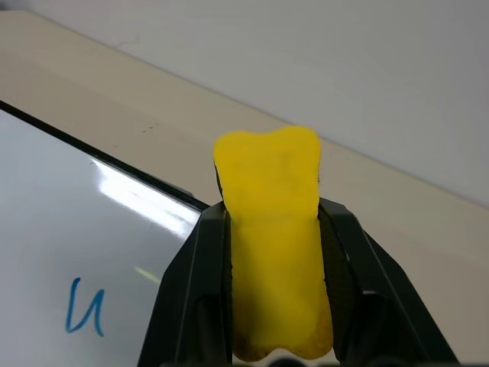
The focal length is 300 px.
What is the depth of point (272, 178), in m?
0.09
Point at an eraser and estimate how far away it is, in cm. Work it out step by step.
Pixel: (275, 238)
Opposite edges: (265, 133), (280, 348)
Span in the image = sqrt((280 - 265)^2 + (348 - 133)^2) = 216 px
Physical span: about 6.4 cm
Depth = focal length * physical span / span in the image = 300 * 6.4 / 216 = 8.9 cm
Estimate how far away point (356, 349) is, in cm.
6.8
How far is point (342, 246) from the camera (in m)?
0.07
